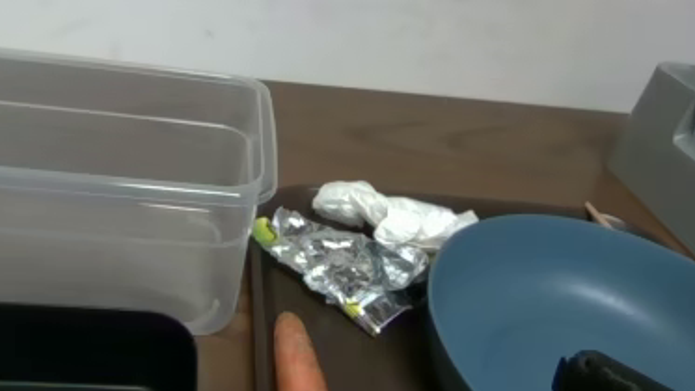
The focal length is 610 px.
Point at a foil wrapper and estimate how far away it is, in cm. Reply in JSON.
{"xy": [356, 270], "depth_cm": 34.9}
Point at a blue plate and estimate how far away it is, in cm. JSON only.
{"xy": [552, 285], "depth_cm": 36.5}
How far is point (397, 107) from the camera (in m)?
0.609
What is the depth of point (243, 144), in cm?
36.5
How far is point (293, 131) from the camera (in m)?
0.530
